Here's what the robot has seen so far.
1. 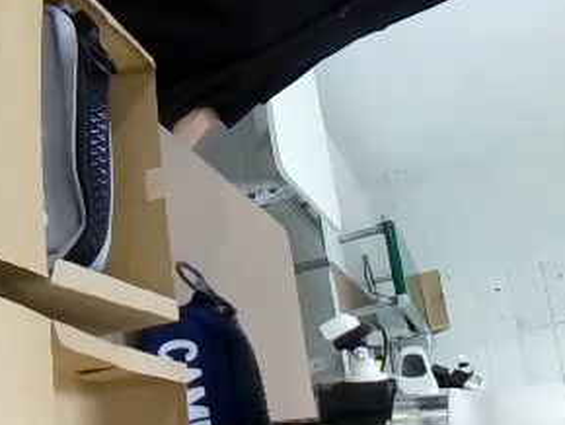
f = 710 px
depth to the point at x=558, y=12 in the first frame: 2.66 meters
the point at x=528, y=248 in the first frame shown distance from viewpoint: 3.37 meters
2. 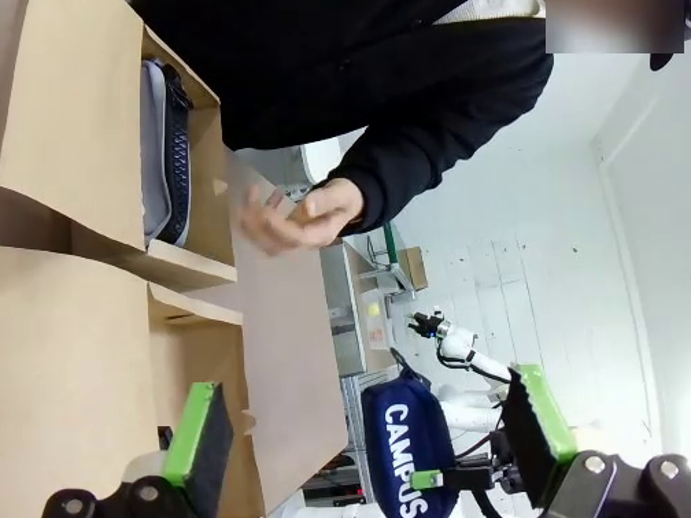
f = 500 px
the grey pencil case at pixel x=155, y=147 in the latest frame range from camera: 0.44 meters
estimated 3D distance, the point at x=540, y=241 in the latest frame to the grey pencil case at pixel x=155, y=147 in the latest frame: 3.31 meters
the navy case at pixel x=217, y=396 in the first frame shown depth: 0.64 meters
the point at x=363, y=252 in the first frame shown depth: 2.40 meters
